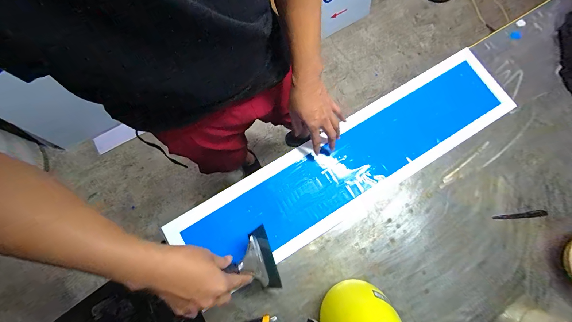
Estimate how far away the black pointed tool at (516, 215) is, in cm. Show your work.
Edges: (491, 218), (547, 212)
Actual span parallel to the image plane ≈ 13.3 cm
Span in the image = sqrt((547 - 491)^2 + (218 - 212)^2) = 56 px
Focal length ≈ 250 px
Depth = focal length * actual span / span in the image = 250 * 13.3 / 56 = 59.4 cm
